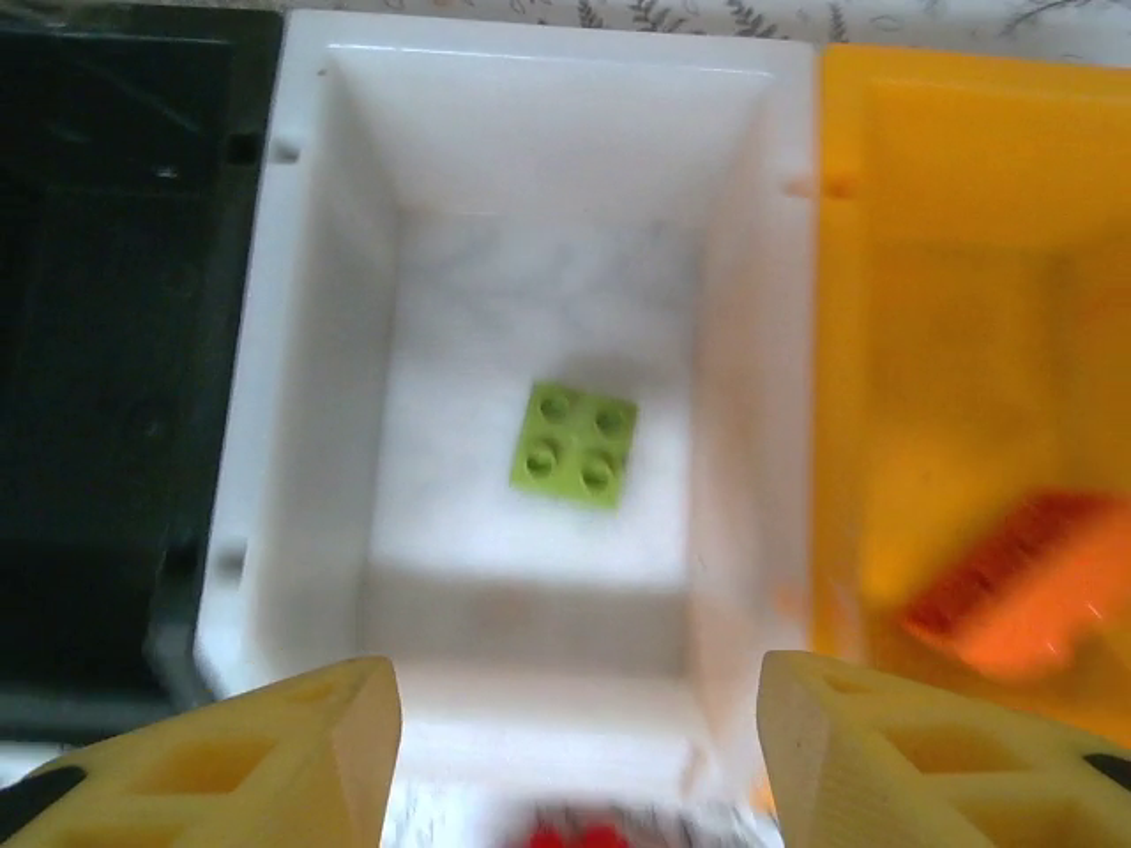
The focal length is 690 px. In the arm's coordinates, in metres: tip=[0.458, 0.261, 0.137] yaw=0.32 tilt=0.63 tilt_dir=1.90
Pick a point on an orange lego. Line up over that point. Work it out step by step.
Orange lego: at (1017, 587)
Spot straight below the gripper: (576, 615)
Error right in the picture ~ 0.119 m
Error up in the picture ~ 0.007 m
Picture right, in the arm's axes = (cos(yaw), sin(yaw)) = (cos(0.32), sin(0.32)) = (0.949, 0.315)
Picture up, in the arm's axes = (-sin(yaw), cos(yaw)) = (-0.315, 0.949)
Move = error right * picture right + error up * picture up = 0.119 * (0.949, 0.315) + 0.007 * (-0.315, 0.949) = (0.111, 0.044) m
Goal = tip + move = (0.458, 0.261) + (0.111, 0.044) = (0.569, 0.305) m
Distance to move = sqrt(0.111**2 + 0.044**2) = 0.119 m
Lined up to begin with (within 0.02 m)? 0.119 >= 0.02, so no
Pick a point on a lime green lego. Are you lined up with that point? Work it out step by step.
Lime green lego: at (575, 442)
Spot straight below the gripper: (576, 615)
Error right in the picture ~ 0.001 m
Error up in the picture ~ 0.049 m
Picture right, in the arm's axes = (cos(yaw), sin(yaw)) = (cos(0.32), sin(0.32)) = (0.949, 0.315)
Picture up, in the arm's axes = (-sin(yaw), cos(yaw)) = (-0.315, 0.949)
Move = error right * picture right + error up * picture up = 0.001 * (0.949, 0.315) + 0.049 * (-0.315, 0.949) = (-0.014, 0.047) m
Goal = tip + move = (0.458, 0.261) + (-0.014, 0.047) = (0.444, 0.308) m
Distance to move = sqrt((-0.014)**2 + 0.047**2) = 0.049 m
Lined up (within 0.02 m)? 0.049 >= 0.02, so no
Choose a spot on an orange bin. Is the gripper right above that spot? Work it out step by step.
Orange bin: at (953, 265)
Spot straight below the gripper: (576, 615)
Error right in the picture ~ 0.126 m
Error up in the picture ~ 0.109 m
Picture right, in the arm's axes = (cos(yaw), sin(yaw)) = (cos(0.32), sin(0.32)) = (0.949, 0.315)
Picture up, in the arm's axes = (-sin(yaw), cos(yaw)) = (-0.315, 0.949)
Move = error right * picture right + error up * picture up = 0.126 * (0.949, 0.315) + 0.109 * (-0.315, 0.949) = (0.085, 0.143) m
Goal = tip + move = (0.458, 0.261) + (0.085, 0.143) = (0.543, 0.404) m
Distance to move = sqrt(0.085**2 + 0.143**2) = 0.166 m
Lined up (within 0.02 m)? 0.166 >= 0.02, so no
